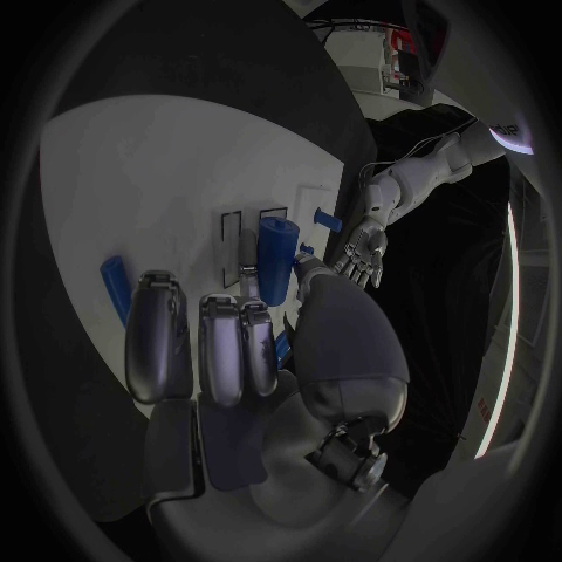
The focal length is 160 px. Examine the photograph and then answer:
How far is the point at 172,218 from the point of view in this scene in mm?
91

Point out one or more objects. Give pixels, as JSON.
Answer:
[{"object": "short blue pin", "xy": [115, 288]}, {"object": "upright blue cylinder", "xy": [274, 260]}]

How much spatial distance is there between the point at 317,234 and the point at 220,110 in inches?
8.85

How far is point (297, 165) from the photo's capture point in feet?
0.566

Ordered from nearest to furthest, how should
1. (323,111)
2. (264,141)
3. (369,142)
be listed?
1. (264,141)
2. (323,111)
3. (369,142)

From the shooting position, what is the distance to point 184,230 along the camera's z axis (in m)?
0.101

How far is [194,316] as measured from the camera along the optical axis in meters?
0.134

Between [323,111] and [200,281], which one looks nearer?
[200,281]

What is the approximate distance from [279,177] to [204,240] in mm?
96

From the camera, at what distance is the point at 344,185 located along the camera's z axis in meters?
0.322

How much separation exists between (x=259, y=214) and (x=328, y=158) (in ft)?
0.566

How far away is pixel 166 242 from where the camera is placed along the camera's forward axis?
3.65 inches

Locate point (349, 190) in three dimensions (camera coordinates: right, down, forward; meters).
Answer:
(0.185, -0.186, 0.358)

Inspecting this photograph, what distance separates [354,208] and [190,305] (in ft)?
1.637

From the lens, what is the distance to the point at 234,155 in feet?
0.359

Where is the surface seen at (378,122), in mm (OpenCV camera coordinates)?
(832, -1044, 888)

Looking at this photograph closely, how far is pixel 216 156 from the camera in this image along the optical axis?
0.322 feet

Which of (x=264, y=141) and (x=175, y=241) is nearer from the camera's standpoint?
(x=175, y=241)
